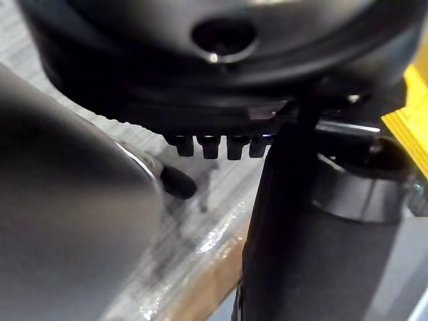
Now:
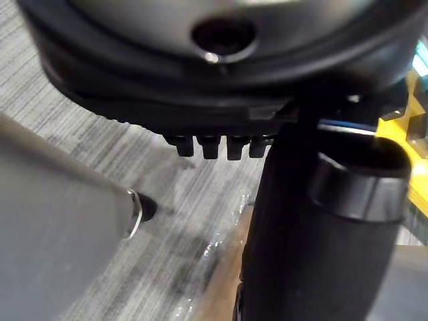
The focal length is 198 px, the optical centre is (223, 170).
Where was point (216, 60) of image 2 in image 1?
moved
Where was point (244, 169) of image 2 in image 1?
hidden
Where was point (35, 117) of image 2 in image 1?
hidden
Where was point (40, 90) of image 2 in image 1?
hidden
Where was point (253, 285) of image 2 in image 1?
on the gripper
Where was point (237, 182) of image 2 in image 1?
hidden
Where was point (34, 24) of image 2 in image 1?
on the gripper
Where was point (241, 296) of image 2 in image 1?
on the gripper
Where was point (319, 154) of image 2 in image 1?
on the gripper
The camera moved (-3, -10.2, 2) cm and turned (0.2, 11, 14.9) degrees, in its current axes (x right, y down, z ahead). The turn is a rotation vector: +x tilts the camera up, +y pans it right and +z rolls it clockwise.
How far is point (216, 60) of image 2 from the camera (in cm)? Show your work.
Match in image 1: it moved, so can't triangulate
Depth: about 4.6 cm
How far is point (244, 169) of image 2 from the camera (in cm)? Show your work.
Match in image 1: hidden, so can't triangulate
Depth: about 64.2 cm
